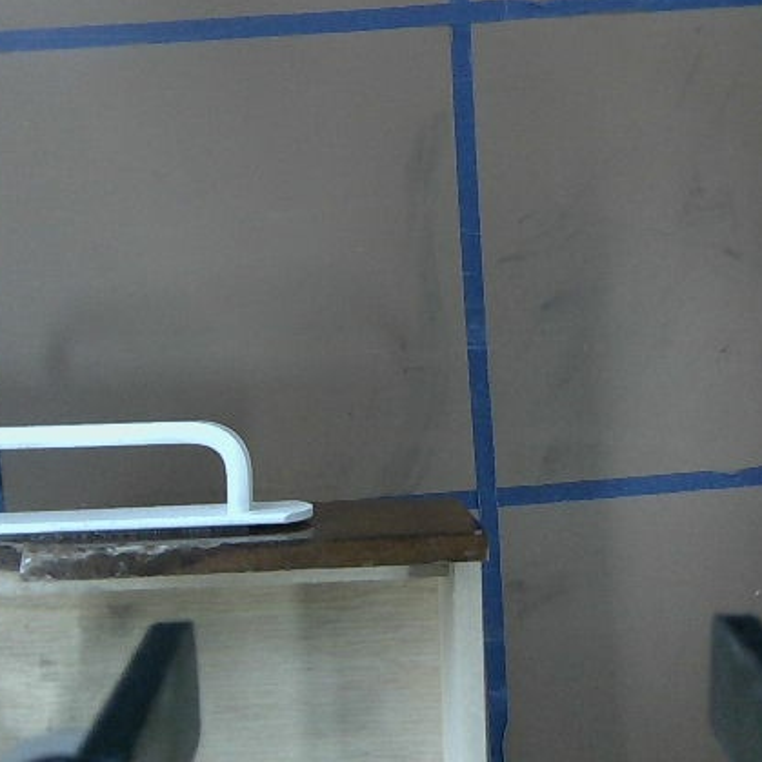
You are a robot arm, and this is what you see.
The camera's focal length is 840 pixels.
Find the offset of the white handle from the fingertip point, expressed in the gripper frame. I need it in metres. 0.070 metres to the left, 0.010 metres up, 0.126 metres forward
